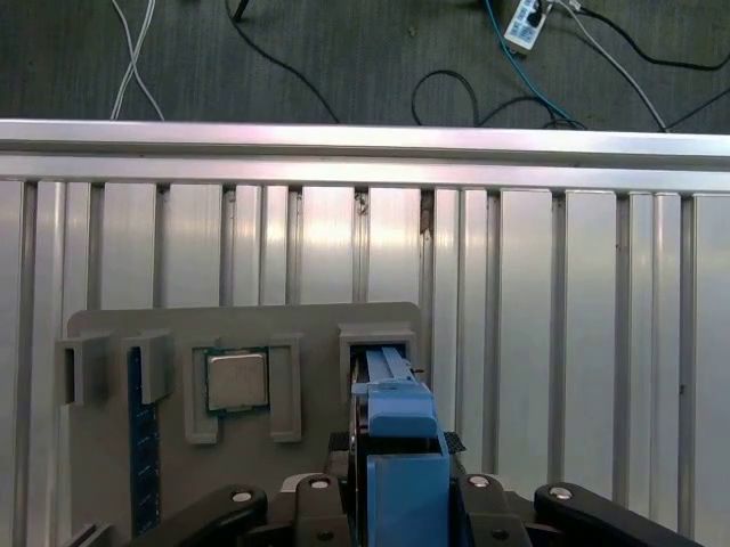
For this image, determine the depth of the surface at x=35, y=315. ~26.9 cm
Find the depth of the surface at x=382, y=194. ~27.3 cm
What distance separates the surface at x=256, y=401 from the camera? ~25.4 cm
Along the camera's viewing axis, how much farther is the surface at x=470, y=100 than the surface at x=58, y=452? ~85.8 cm
Tell me how far into the scene the surface at x=132, y=63 sits, measured from the camera. ~112.1 cm
Work out how far the surface at x=185, y=455 is from the camera's viewpoint. ~25.9 cm
